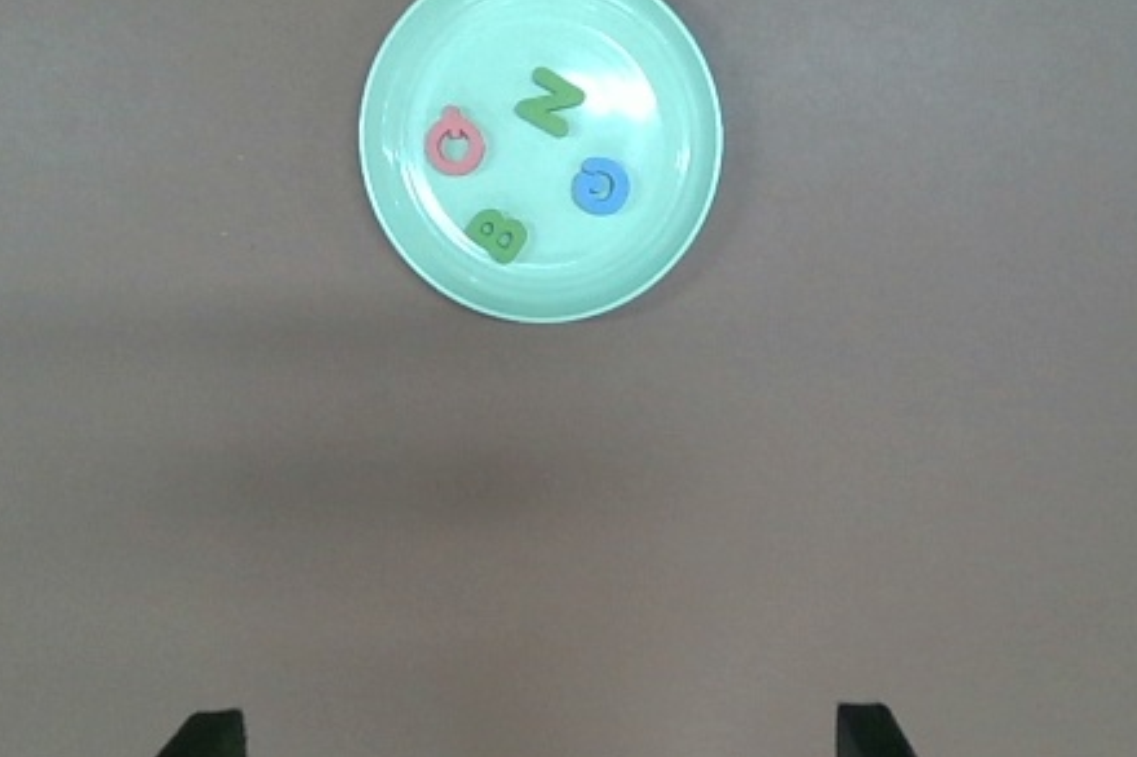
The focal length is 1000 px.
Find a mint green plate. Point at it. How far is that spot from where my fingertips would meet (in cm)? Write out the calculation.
Where the fingertips would meet: at (542, 724), depth ≈ 16.4 cm
Mint green plate: at (541, 122), depth ≈ 56.3 cm
Forward = object depth − fingertip depth = 56.3 − 16.4 = 39.9 cm
Right of the fingertips ≈ -2.7 cm
Down from the fingertips ≈ -19.4 cm
Total distance = √(forward² + right² + down²) = √(39.9² + (-2.7)² + (-19.4)²) = 44.4 cm
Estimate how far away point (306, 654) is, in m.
0.63
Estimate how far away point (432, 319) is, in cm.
59.0
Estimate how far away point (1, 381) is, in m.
0.60
